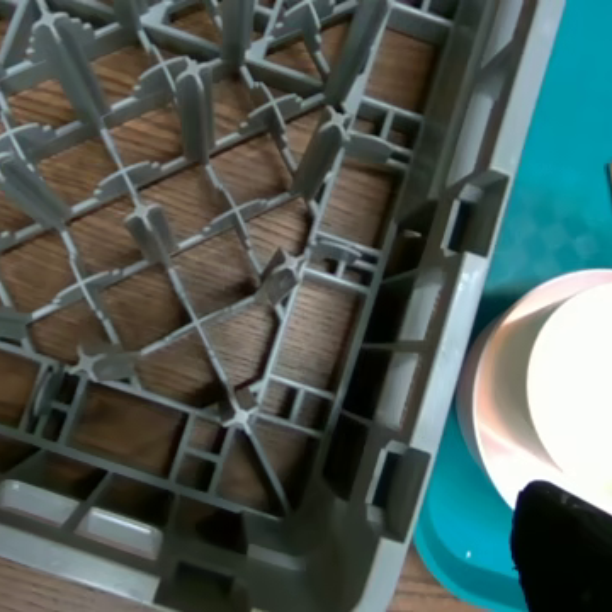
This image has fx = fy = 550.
Operator: Tell me whether the jaws would still fall short of the teal tray near [611, 87] once pushed 560 millimeters along their axis. Write 1 for yes and 0 for no.
Robot: 0
Operator: How far is it, along the gripper's heading, from the fingertips to the pale pink bowl near [509, 451] (mm)? A rough figure will do.
Robot: The forward offset of the pale pink bowl near [509, 451] from the gripper's fingertips along the gripper's axis is 107 millimeters.
Operator: To aim at the teal tray near [611, 87], where should the TCP go, across and up or down (mm)? A rough figure will do.
Robot: Aligning the claw with the teal tray near [611, 87] in the gripper frame takes 192 millimeters right and 49 millimeters up.
Operator: left shift needed to align gripper with the pale pink bowl near [509, 451]? Write 1 for yes and 0 for no.
Robot: 0
